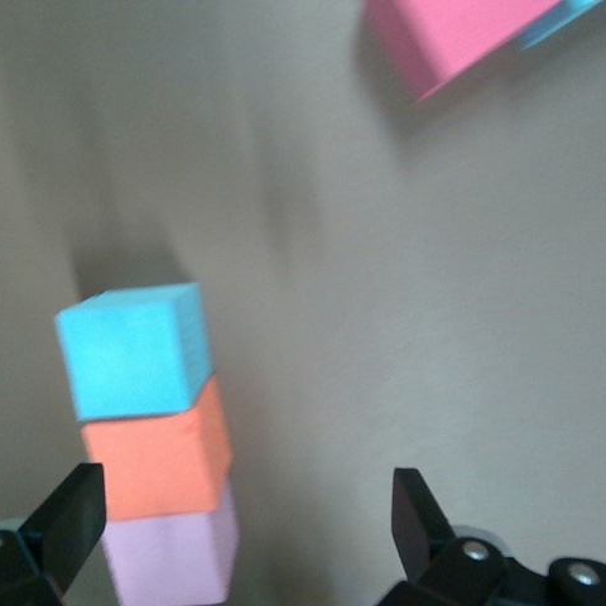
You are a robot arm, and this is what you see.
Tell me how much farther the gripper must advance to line up with the light blue block at x=134, y=346.
1) 36.6cm
2) 8.9cm
3) 4.4cm
4) 18.1cm
-> 2) 8.9cm
What forward advance puts the fingertips level with the orange block at x=166, y=463?
1) 9.9cm
2) 2.9cm
3) 5.4cm
-> 1) 9.9cm
In this picture, the light blue block at x=134, y=346 is left of the gripper or right?
1) right
2) left
-> 2) left
Measure how far the light blue block at x=134, y=346 sits above or below the gripper's centerline in the wrist view.
1) down: 3.5cm
2) up: 3.5cm
-> 2) up: 3.5cm
